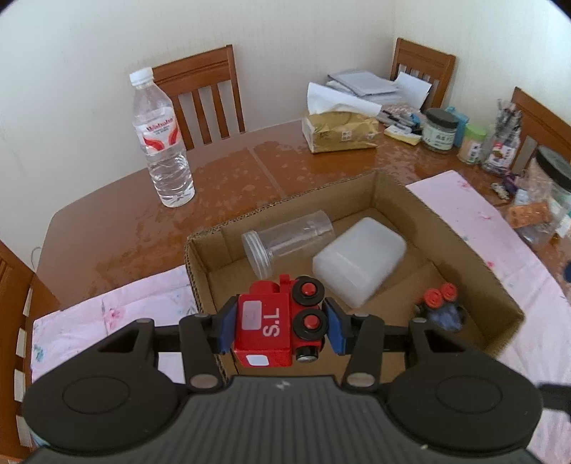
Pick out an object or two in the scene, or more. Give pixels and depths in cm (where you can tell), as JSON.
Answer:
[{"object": "open cardboard box", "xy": [200, 264]}, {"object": "red toy train", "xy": [278, 321], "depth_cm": 13.0}]

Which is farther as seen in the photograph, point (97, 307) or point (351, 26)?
point (351, 26)

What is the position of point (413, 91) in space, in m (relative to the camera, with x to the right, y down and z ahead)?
(0.646, -0.734, 1.050)

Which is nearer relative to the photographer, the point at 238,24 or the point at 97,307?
the point at 97,307

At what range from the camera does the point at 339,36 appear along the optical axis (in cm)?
101.1

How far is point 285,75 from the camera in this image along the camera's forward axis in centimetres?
107.9

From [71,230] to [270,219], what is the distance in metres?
0.411

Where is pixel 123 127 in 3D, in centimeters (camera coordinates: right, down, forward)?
(-68.2, -48.2, 91.8)

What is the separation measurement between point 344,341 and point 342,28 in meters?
1.418

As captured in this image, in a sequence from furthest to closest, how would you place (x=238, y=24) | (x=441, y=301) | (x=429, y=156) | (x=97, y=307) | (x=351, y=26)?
(x=351, y=26), (x=238, y=24), (x=429, y=156), (x=97, y=307), (x=441, y=301)

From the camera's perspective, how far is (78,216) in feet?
1.378

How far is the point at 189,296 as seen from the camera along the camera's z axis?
292mm

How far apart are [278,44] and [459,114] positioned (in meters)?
0.890

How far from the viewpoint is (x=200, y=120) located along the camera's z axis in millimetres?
1014

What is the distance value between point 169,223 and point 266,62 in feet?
3.253

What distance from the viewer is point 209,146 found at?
526 mm

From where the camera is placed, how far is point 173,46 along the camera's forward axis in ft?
2.569

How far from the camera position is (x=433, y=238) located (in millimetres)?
262
